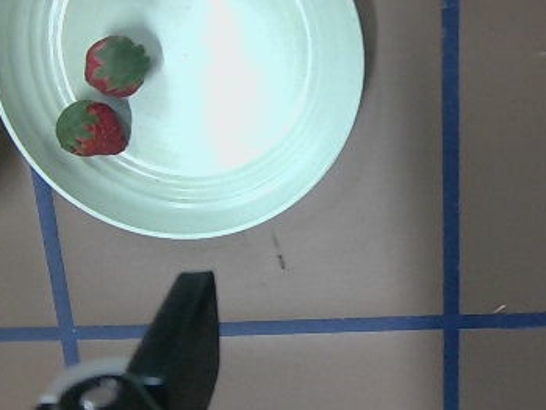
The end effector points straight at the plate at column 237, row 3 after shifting 8.7 cm to the left and 4.6 cm up.
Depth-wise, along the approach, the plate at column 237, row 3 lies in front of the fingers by 24.3 cm.
